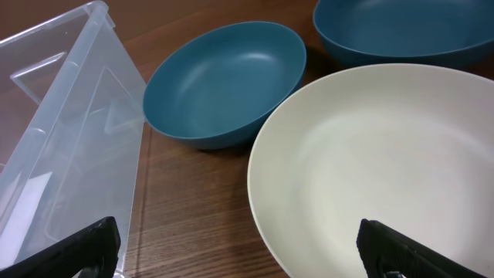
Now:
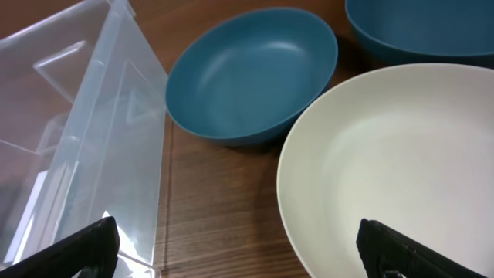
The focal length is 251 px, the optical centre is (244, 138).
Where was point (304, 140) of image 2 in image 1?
[275, 137]
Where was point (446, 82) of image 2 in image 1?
[404, 80]
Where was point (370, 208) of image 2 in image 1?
[340, 202]
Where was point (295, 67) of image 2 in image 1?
[269, 75]
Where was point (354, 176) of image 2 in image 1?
[325, 172]
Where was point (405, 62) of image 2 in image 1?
[368, 64]
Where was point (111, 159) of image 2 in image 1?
[81, 158]
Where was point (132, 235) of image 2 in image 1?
hidden
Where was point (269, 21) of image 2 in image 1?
[245, 33]
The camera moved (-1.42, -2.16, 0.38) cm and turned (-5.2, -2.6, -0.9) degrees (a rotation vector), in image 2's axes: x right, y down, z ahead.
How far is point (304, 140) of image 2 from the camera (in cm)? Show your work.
Match in image 1: (275, 137)
Lens distortion: small
Corrected for the turn = (275, 137) rotated by (5.2, 2.6, 0.9) degrees = (287, 115)
Disparity in y = 115 − 140 = -25 px
Pixels from centre = 115 − 138 = -23 px
Depth = (focal length × move down − pixels from centre × move ahead) ÷ disparity = (251 × (-2.16) − (-23) × 0.38) ÷ (-25) = (-542.16 − (-8.74)) ÷ (-25) = -533.42 ÷ (-25) = 21.3 cm
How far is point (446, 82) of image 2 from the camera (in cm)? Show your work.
Match in image 1: (404, 80)
Lens distortion: small
Corrected for the turn = (404, 80) rotated by (5.2, 2.6, 0.9) degrees = (426, 56)
Disparity in y = 56 − 82 = -26 px
Pixels from centre = 56 − 138 = -82 px
Depth = (focal length × move down − pixels from centre × move ahead) ÷ disparity = (251 × (-2.16) − (-82) × 0.38) ÷ (-26) = (-542.16 − (-31.16)) ÷ (-26) = -511 ÷ (-26) = 19.7 cm
